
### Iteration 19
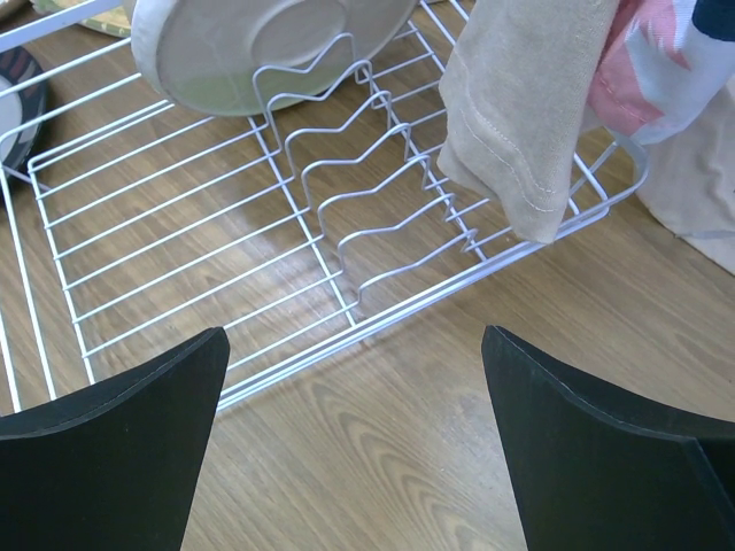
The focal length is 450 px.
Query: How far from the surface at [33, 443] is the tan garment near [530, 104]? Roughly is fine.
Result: ~150mm
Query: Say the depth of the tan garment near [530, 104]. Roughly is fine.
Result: The depth is 143mm.
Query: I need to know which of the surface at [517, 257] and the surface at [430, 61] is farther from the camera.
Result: The surface at [430, 61], by depth.

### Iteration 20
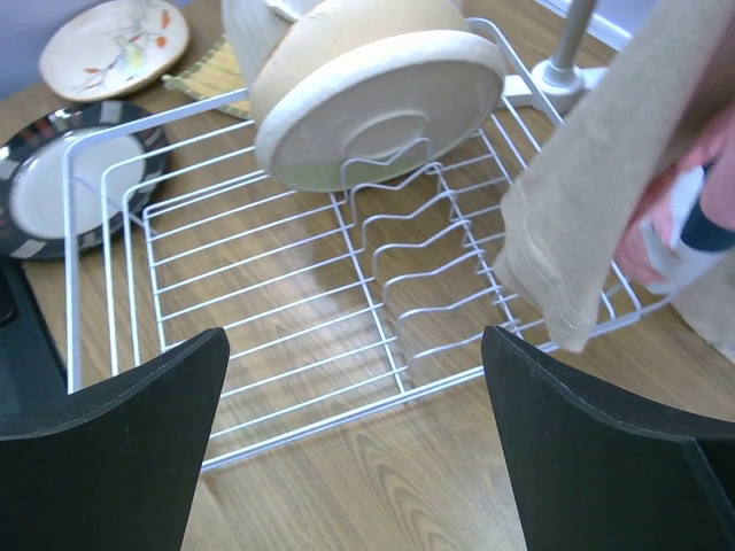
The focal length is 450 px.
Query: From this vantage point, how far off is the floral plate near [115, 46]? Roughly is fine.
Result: 623mm.
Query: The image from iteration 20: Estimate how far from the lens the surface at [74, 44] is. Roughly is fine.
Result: It's roughly 619mm from the lens.
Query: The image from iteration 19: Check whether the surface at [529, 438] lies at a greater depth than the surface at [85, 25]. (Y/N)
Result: N
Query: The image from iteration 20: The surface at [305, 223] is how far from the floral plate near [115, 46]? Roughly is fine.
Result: 424mm or so.
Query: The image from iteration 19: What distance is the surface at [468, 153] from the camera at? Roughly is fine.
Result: 179mm from the camera.
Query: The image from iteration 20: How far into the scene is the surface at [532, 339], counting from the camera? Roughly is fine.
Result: Its depth is about 391mm.
